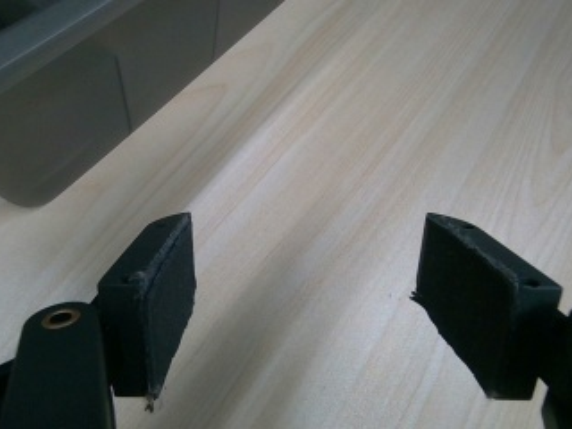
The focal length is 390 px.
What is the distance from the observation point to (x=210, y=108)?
19.4cm

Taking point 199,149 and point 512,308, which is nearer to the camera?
point 512,308

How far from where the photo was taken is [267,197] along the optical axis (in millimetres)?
181

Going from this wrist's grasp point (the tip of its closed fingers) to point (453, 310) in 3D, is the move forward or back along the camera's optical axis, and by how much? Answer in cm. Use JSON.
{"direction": "back", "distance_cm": 2.6}

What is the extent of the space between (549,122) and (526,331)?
0.713 ft

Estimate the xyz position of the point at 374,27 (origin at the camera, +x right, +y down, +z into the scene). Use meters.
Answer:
(0.055, -0.116, 0.242)

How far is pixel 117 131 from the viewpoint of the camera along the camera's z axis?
0.166 meters

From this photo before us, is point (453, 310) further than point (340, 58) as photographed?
No

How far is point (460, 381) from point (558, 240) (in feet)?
0.316

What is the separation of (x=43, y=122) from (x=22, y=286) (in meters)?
0.065

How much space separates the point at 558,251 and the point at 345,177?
0.378ft

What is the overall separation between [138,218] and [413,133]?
14.9 cm

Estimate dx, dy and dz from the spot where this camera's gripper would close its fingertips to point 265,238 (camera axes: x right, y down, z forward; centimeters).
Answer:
(-1.5, 0.3, 5.9)

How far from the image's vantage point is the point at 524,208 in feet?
0.680

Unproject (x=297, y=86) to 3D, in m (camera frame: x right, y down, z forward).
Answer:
(0.006, -0.069, 0.211)

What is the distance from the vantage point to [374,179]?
197mm

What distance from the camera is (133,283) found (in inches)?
2.64

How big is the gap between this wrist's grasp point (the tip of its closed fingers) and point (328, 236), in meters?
0.067

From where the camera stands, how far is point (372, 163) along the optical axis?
0.200m

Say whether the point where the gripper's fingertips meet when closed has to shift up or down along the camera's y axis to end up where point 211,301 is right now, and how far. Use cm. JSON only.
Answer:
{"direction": "down", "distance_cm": 2.8}

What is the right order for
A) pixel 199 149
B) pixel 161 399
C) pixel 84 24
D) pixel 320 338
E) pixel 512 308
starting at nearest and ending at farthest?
1. pixel 512 308
2. pixel 84 24
3. pixel 161 399
4. pixel 320 338
5. pixel 199 149

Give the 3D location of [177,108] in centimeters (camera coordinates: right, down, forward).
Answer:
(-5.4, -5.3, 19.0)

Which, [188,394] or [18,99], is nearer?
[18,99]

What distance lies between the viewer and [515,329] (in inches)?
2.76

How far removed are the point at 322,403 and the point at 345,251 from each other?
6.4 cm

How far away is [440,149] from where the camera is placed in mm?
213

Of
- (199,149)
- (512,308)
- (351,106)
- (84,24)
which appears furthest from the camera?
(351,106)
